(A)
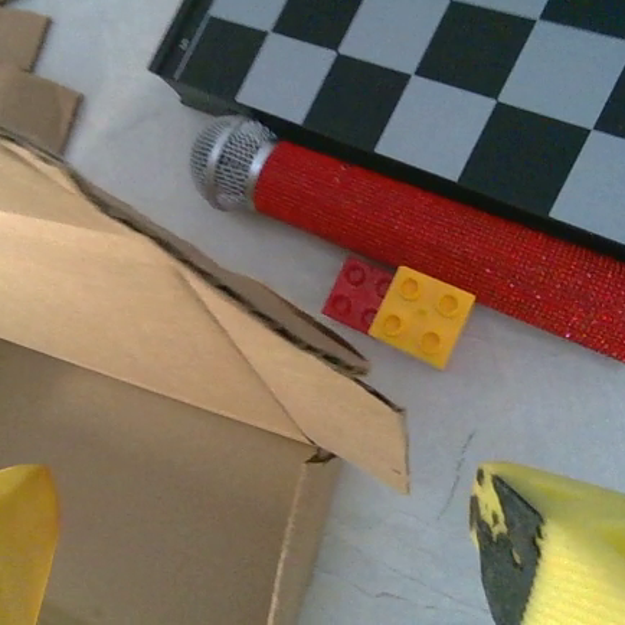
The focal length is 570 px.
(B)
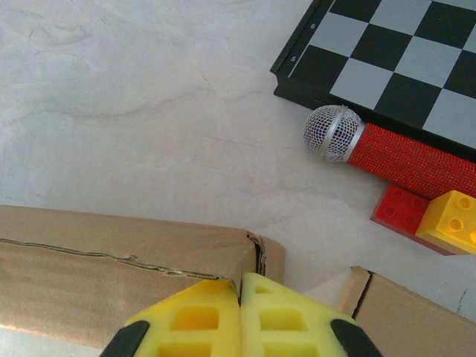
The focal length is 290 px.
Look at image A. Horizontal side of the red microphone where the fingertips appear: left
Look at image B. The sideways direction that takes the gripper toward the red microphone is right.
